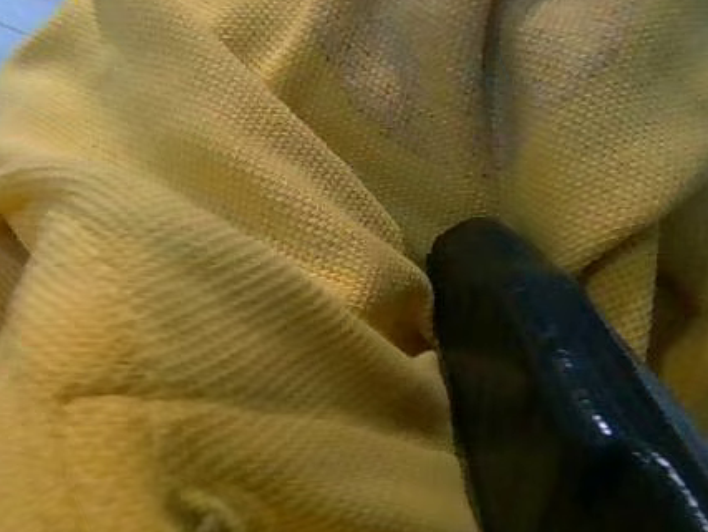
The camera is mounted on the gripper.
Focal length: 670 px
<question>Range to the surface at (534, 236)? Give it in cm. Answer in JSON.</question>
<answer>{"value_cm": 9.5}</answer>
<question>i need the depth for the surface at (552, 181)
Give it in cm. Answer in JSON.</question>
<answer>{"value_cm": 9.4}</answer>
<question>Is the surface at (682, 163) out past 4.7 centimetres from the camera? Answer in JSON.</question>
<answer>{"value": true}</answer>
<question>Find the depth of the surface at (549, 324). Give it in cm. Answer in JSON.</question>
<answer>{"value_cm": 7.0}</answer>
<question>Any idea how far the surface at (534, 236) is from the surface at (682, 163)? Give it in cm. Answer in JSON.</question>
<answer>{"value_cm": 2.1}</answer>
